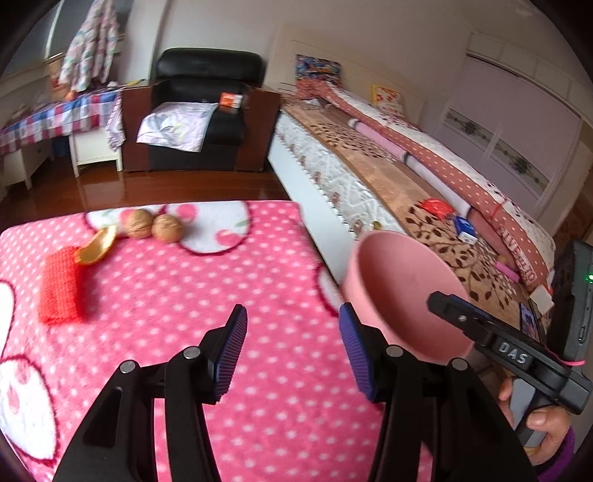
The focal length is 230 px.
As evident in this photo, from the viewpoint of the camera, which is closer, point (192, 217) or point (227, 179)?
point (192, 217)

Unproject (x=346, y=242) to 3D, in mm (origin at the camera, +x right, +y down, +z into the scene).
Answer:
(172, -32, 749)

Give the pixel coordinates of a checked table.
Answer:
(56, 119)

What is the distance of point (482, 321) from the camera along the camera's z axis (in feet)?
0.382

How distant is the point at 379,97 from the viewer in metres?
1.655

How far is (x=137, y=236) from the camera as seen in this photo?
22.3 centimetres

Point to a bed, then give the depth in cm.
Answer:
(408, 178), 64.0 cm

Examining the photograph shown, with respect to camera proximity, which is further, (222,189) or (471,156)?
(471,156)

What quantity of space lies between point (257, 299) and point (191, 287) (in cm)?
7.1

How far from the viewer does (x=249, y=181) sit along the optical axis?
1317 mm

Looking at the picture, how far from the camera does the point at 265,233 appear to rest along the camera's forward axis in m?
0.299

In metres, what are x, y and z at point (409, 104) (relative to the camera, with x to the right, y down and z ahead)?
(1.244, -1.604, 1.877)

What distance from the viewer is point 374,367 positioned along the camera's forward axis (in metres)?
0.071

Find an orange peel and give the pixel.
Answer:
[95, 247]

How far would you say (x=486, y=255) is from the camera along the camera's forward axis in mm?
457

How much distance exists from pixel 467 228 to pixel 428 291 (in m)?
0.250

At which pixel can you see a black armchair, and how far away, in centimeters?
(224,131), 109.6 centimeters

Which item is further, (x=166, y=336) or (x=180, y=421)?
(x=166, y=336)

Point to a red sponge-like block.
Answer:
(61, 286)

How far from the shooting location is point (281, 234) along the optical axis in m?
0.303

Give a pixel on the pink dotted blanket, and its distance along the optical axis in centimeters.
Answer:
[185,297], 20.8 centimeters

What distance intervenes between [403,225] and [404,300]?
207mm

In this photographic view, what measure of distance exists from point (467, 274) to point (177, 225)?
53.0cm
